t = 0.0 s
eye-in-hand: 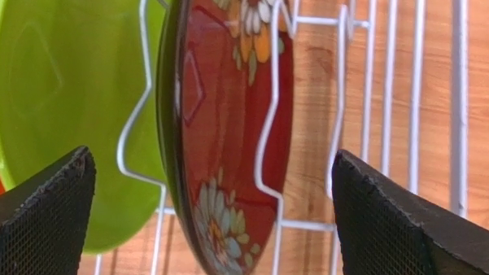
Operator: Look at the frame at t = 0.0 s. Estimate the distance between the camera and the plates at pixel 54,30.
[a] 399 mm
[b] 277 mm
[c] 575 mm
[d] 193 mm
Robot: [d]
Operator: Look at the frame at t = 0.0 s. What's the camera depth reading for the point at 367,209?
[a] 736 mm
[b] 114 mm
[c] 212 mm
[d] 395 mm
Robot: [b]
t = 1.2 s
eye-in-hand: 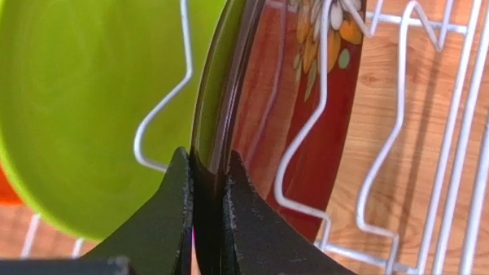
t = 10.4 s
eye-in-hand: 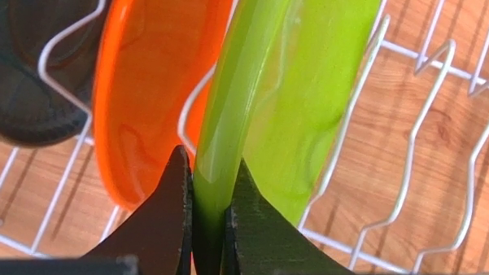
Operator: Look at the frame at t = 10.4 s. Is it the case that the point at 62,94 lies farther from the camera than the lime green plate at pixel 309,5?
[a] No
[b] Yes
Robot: [b]
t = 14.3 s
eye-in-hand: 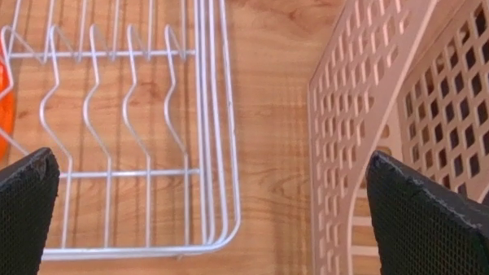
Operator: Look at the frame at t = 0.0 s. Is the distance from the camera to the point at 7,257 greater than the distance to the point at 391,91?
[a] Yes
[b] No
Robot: [b]
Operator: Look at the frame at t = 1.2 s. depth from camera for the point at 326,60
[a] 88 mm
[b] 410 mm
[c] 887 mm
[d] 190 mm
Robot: [d]
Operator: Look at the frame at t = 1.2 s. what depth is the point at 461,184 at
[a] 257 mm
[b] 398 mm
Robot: [a]
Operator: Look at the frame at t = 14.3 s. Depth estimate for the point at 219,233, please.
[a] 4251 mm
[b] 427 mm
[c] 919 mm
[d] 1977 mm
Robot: [b]
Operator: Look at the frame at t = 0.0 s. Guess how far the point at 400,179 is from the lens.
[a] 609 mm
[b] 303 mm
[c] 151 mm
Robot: [b]
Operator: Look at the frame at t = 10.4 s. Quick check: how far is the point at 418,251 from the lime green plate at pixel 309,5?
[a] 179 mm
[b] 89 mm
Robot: [a]
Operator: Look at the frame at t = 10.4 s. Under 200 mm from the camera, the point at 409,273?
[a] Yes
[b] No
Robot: [b]
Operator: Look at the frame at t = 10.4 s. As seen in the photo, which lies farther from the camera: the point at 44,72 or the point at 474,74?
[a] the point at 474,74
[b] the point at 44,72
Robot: [a]
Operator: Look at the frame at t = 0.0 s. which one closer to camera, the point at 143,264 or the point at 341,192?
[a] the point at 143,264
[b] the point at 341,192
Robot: [b]
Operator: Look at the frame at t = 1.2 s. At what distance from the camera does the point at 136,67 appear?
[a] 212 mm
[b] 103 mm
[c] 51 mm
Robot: [a]
